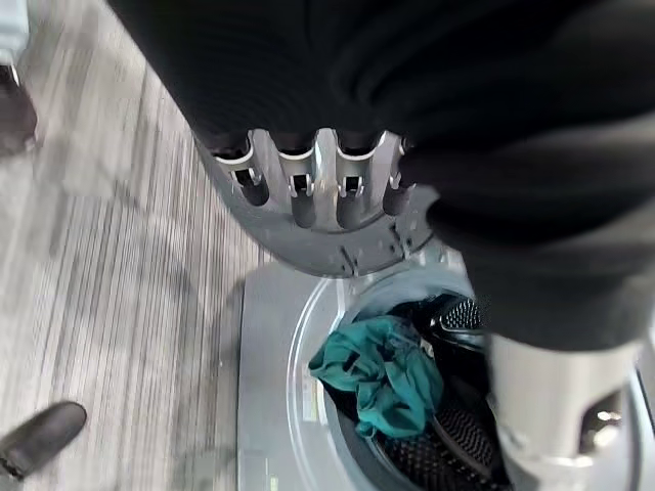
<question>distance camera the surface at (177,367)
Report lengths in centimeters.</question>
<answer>about 58.1 cm</answer>
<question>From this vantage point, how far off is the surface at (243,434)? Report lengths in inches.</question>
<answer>about 23.6 in</answer>
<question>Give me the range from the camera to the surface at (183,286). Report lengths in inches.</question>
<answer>about 24.5 in</answer>
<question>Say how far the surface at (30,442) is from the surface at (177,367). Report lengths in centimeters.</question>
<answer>about 20.8 cm</answer>
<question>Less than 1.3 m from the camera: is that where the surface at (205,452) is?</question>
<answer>yes</answer>
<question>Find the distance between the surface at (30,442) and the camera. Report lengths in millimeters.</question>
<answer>about 413 mm</answer>
